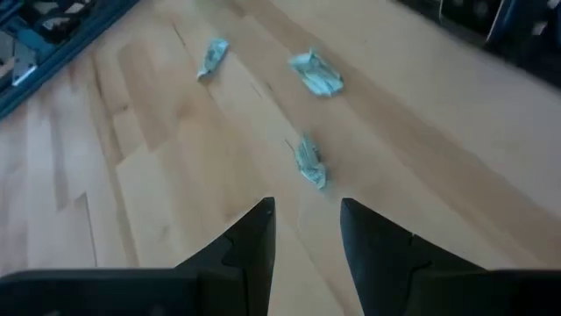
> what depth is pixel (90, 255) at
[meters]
approximately 0.268 meters
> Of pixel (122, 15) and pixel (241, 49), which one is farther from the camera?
pixel (122, 15)
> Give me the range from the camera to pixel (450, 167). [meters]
approximately 0.182 meters
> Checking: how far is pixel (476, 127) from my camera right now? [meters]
approximately 0.186 meters
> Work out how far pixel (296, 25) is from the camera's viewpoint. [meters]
approximately 0.289 meters
